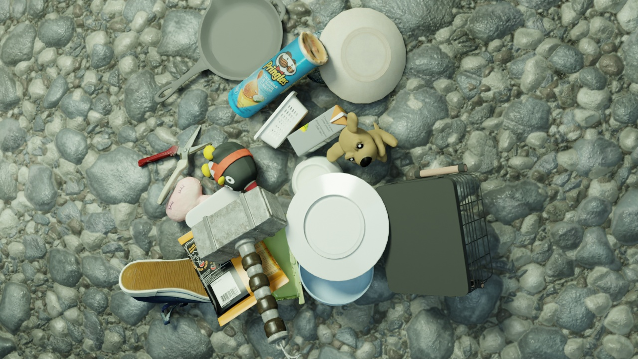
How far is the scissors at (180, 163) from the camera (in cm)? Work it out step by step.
Opposite edges: (138, 164), (201, 127)
Actual size across the view ≈ 16.3 cm
Apparent size = sqrt((201 - 138)^2 + (164 - 127)^2) = 73 px
Focal length ≈ 460 px
Distance = focal length * actual size / apparent size = 460 * 16.3 / 73 = 102.7 cm
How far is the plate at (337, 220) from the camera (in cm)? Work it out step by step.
Opposite edges: (337, 173), (337, 281)
Actual size across the view ≈ 20.8 cm
Apparent size = 281 - 173 = 108 px
Distance = focal length * actual size / apparent size = 460 * 20.8 / 108 = 88.6 cm
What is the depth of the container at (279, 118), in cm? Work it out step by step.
Opposite edges: (295, 92), (255, 140)
Actual size across the view ≈ 13.2 cm
Apparent size = sqrt((295 - 255)^2 + (140 - 92)^2) = 62 px
Distance = focal length * actual size / apparent size = 460 * 13.2 / 62 = 97.9 cm
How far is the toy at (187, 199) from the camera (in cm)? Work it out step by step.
Opposite edges: (167, 215), (200, 182)
Actual size across the view ≈ 10.4 cm
Apparent size = sqrt((200 - 167)^2 + (215 - 182)^2) = 47 px
Distance = focal length * actual size / apparent size = 460 * 10.4 / 47 = 101.8 cm
